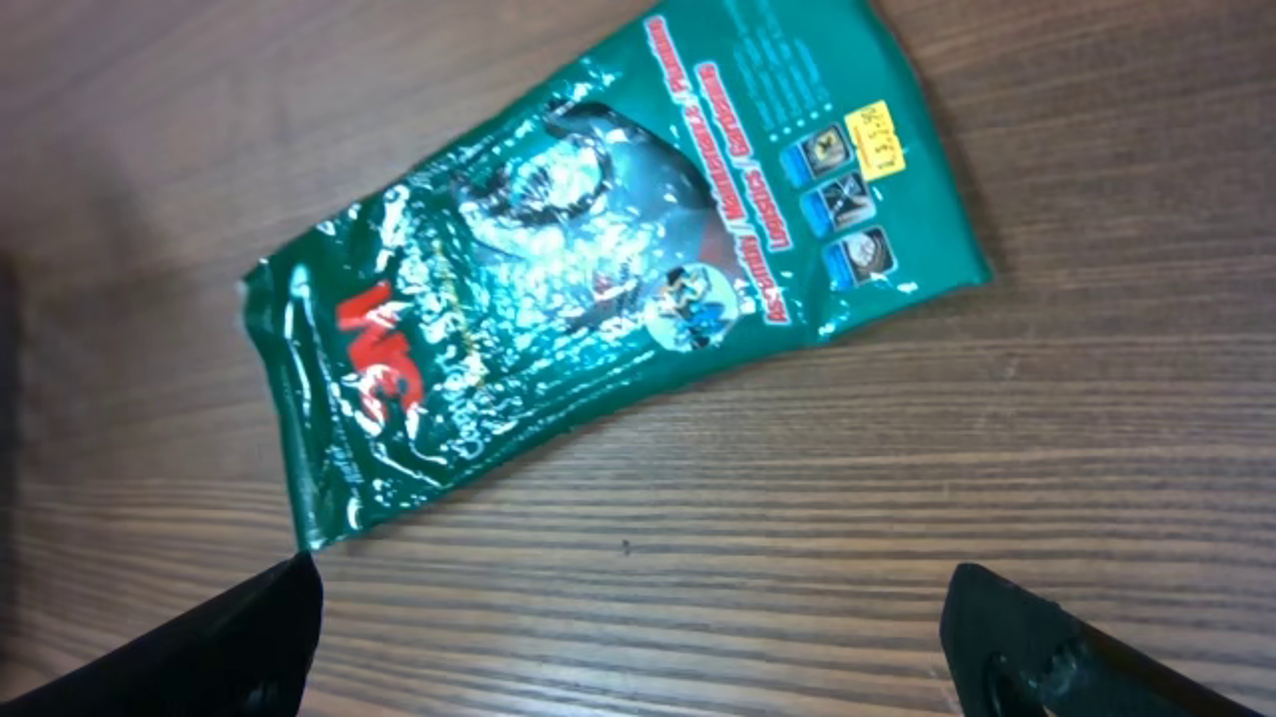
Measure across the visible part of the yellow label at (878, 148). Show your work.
Physical size ~ 2.1 cm
Endpoints: (865, 109), (887, 175)
Size in the image = sqrt((887 - 865)**2 + (175 - 109)**2) = 70 px
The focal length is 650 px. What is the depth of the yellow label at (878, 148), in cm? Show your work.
Distance = focal length * physical size / size in the image = 650 * 2.1 / 70 = 19.5 cm
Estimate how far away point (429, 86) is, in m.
0.287
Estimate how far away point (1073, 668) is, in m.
0.067
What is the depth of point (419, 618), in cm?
27.1
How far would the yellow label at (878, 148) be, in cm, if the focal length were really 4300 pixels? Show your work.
Distance = focal length * physical size / size in the image = 4300 * 2.1 / 70 = 129.0 cm
